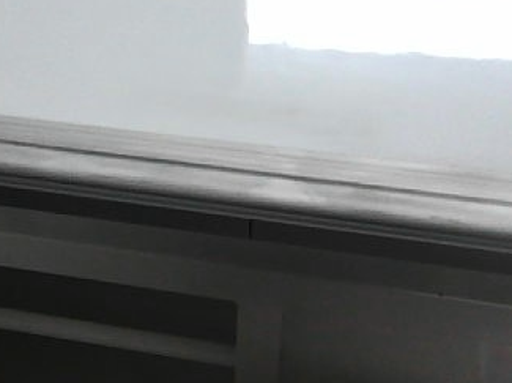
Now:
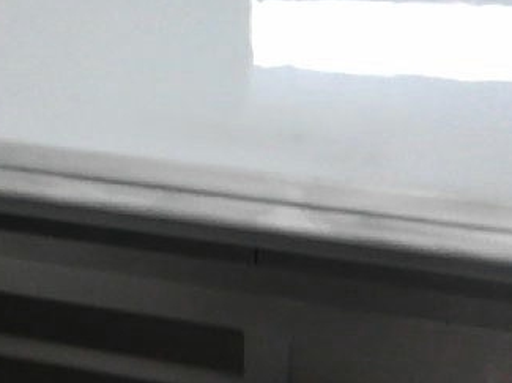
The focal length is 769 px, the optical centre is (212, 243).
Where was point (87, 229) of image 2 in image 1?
[80, 202]
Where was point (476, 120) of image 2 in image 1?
[471, 91]
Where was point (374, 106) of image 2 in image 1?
[369, 77]
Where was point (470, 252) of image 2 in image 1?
[464, 225]
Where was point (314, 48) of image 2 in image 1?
[308, 17]
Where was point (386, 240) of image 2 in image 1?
[381, 212]
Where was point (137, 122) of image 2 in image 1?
[130, 93]
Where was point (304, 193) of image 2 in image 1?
[299, 165]
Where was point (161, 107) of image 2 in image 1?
[154, 79]
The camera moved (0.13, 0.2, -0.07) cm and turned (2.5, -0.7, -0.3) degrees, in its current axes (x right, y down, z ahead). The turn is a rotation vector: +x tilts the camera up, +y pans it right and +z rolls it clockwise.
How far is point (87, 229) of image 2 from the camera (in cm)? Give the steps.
In image 1: (80, 202)
Lens distortion: small
Without the rotation = (80, 202) rotated by (-2.5, 0.7, 0.3) degrees = (90, 235)
Parallax in y = 235 - 229 = 6 px, too small to triangulate
Depth by eye ≈ 26.1 cm
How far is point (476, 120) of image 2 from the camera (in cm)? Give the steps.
In image 1: (471, 91)
Lens distortion: small
Without the rotation = (471, 91) rotated by (-2.5, 0.7, 0.3) degrees = (480, 126)
Parallax in y = 126 - 120 = 6 px, too small to triangulate
Depth by eye ≈ 23.9 cm
